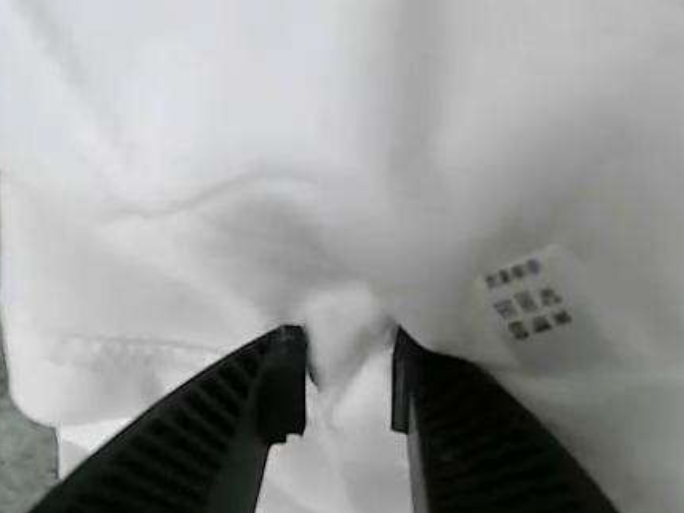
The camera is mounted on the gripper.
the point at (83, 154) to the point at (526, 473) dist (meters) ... 0.08
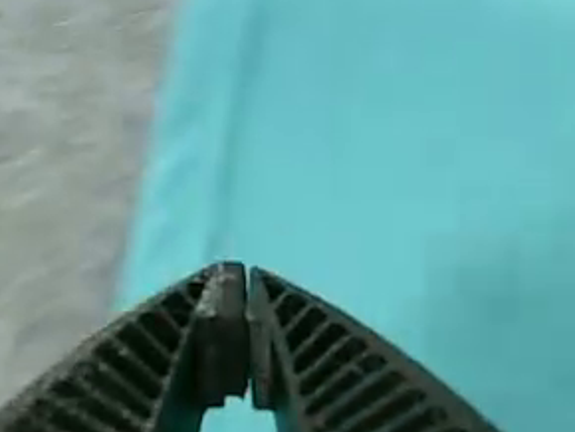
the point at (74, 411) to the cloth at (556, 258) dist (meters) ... 0.14
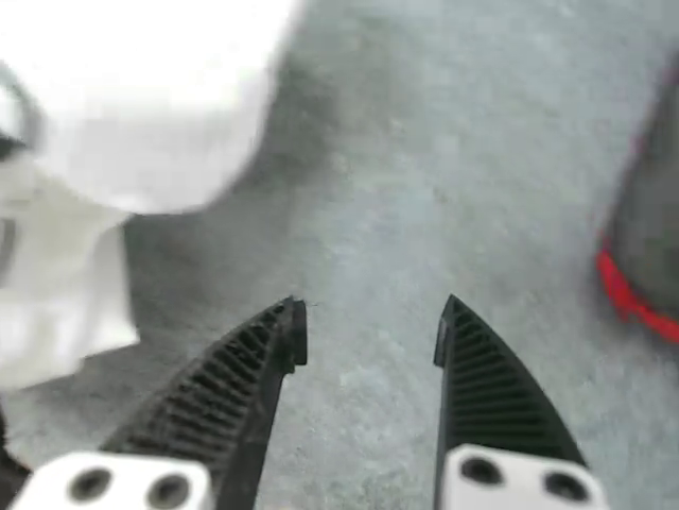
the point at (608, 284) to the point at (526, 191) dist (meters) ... 0.05
